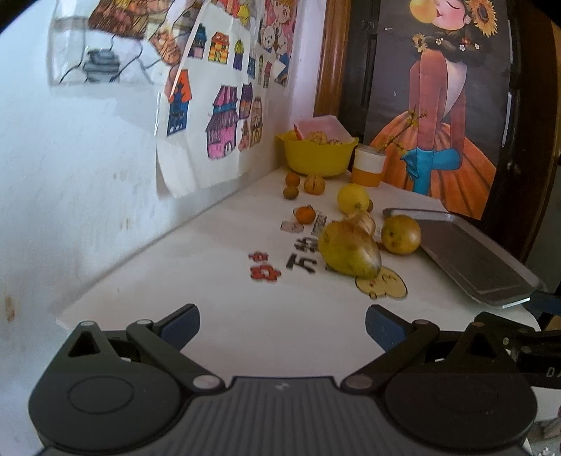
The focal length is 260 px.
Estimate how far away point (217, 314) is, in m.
0.20
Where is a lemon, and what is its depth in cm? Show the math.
Position in the image: (353, 198)
Edges: (337, 202), (368, 194)
Span in the image = sqrt((368 - 337)**2 + (202 - 194)**2) = 32 px
Real span ~ 5.4 cm
Distance from the camera = focal length * real span / span in the image = 260 * 5.4 / 32 = 43.9 cm
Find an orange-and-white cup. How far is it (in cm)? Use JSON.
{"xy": [367, 173], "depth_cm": 61.0}
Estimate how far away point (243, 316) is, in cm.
19.8
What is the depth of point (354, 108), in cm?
85.6
